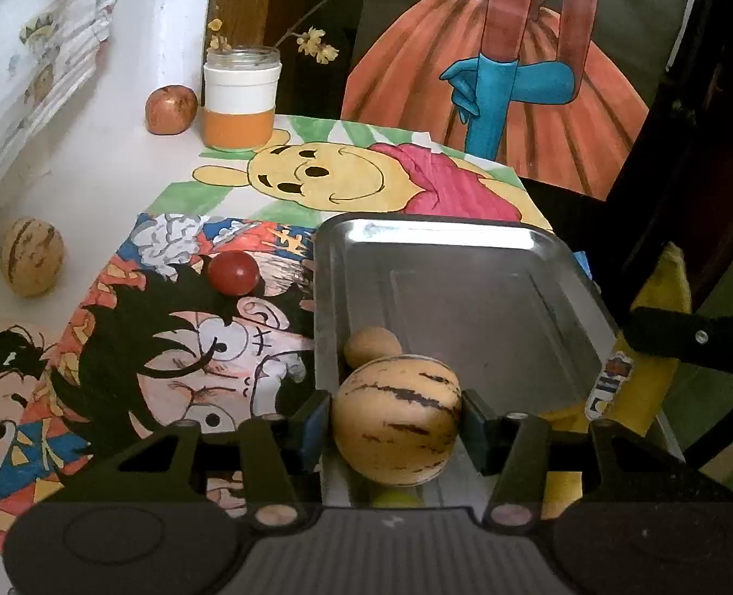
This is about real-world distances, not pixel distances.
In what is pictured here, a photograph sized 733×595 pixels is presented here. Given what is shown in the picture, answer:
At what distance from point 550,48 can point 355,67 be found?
355mm

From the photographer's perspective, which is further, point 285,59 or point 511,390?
point 285,59

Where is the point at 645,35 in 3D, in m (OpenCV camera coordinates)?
(0.525, -0.514, 0.502)

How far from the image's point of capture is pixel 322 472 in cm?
15.4

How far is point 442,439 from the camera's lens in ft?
0.416

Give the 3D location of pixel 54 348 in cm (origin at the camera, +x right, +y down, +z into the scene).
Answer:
(-18.2, 2.9, 17.8)

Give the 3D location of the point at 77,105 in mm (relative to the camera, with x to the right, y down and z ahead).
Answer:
(-292, -190, 286)

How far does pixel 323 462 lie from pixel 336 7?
0.679 meters

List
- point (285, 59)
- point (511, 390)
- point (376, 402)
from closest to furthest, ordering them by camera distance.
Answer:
point (376, 402), point (511, 390), point (285, 59)

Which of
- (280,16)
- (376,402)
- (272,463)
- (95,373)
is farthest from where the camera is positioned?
(280,16)

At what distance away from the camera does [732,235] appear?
0.498 m

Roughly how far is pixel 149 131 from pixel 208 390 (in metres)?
0.384

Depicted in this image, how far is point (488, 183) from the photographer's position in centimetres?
44.3

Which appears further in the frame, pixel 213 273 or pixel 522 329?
pixel 522 329

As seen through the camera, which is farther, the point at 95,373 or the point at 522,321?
the point at 522,321

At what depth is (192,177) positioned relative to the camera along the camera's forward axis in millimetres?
345

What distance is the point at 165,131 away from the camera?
0.404m

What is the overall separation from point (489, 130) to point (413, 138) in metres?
0.296

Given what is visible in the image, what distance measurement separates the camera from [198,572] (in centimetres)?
4.2

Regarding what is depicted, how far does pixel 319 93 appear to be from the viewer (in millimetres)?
654

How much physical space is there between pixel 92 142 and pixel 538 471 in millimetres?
467

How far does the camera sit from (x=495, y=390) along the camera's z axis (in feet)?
0.699

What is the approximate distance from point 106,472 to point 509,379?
208mm
